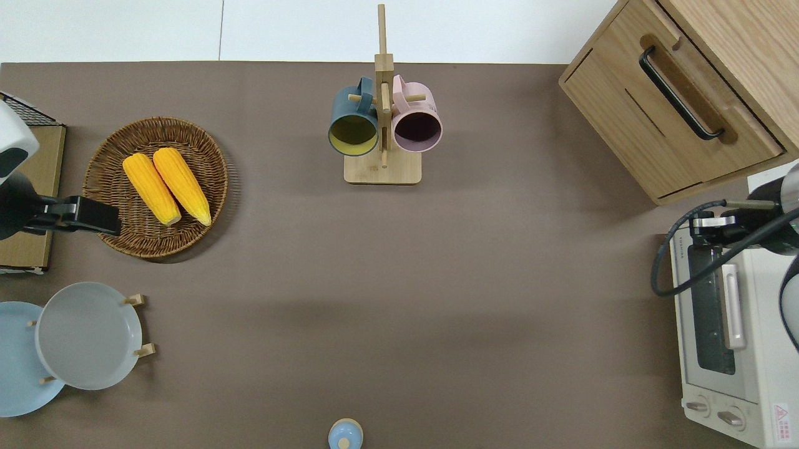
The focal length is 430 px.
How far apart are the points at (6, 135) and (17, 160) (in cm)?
2.1
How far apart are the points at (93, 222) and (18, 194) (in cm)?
6.7
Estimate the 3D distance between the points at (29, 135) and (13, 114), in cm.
2.5
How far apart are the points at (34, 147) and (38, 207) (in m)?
0.087
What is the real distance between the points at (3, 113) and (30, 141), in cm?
3.1
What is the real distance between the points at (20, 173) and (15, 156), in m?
0.077
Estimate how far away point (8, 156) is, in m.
0.349
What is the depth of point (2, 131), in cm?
34.8
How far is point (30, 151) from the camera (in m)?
0.362
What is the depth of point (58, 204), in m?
0.432
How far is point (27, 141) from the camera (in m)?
0.354
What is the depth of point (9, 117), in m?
0.354
